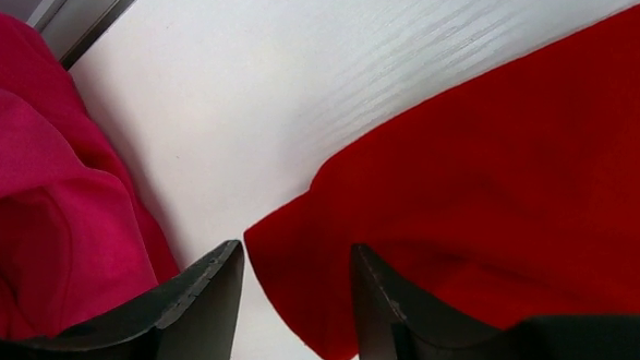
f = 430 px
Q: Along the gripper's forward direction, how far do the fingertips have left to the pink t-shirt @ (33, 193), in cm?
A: Estimated 3.8 cm.
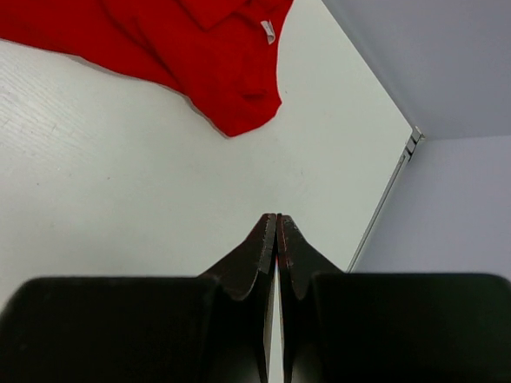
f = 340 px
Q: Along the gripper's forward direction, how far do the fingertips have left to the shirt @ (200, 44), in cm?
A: Estimated 30.4 cm.
